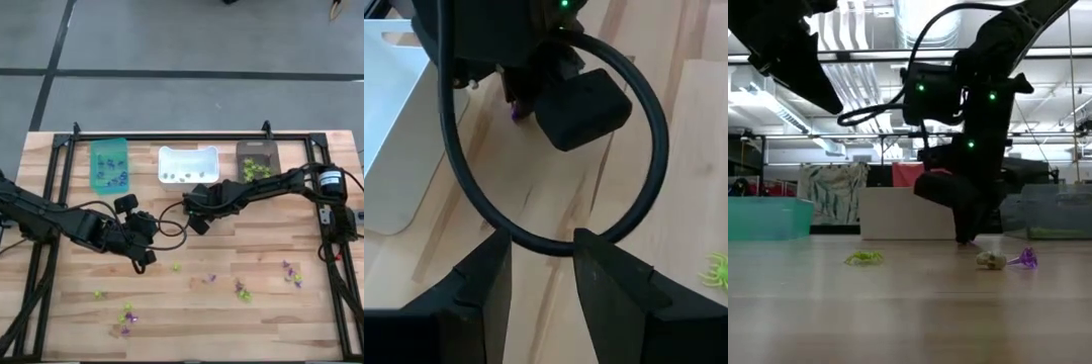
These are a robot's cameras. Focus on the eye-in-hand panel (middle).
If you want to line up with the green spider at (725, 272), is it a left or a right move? Right, I think.
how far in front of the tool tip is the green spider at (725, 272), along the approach About 0.09 m.
